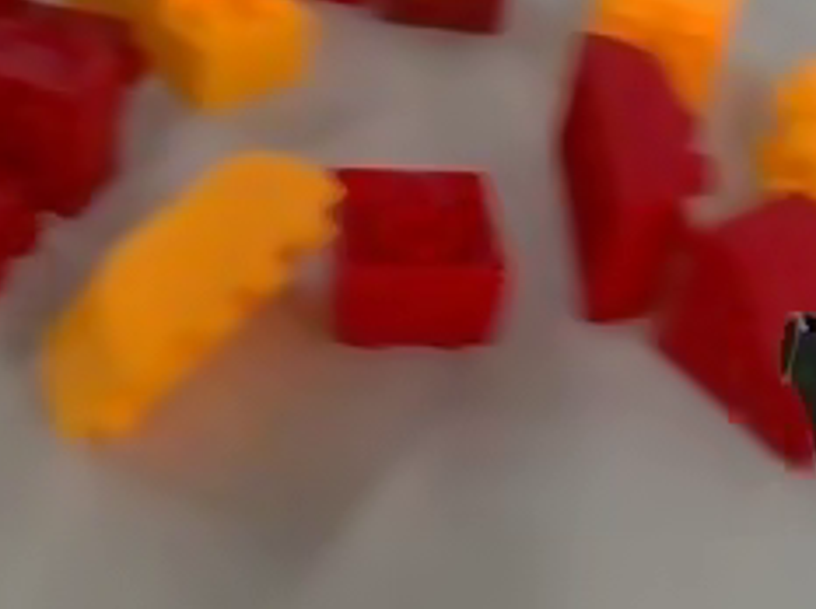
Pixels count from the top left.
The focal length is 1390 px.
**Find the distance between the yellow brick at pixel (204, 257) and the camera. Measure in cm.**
Close to 24.1 centimeters.

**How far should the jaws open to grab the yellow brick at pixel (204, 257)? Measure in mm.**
Something like 25 millimeters.

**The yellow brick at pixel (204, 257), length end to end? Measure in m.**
Around 0.065 meters, longest side.

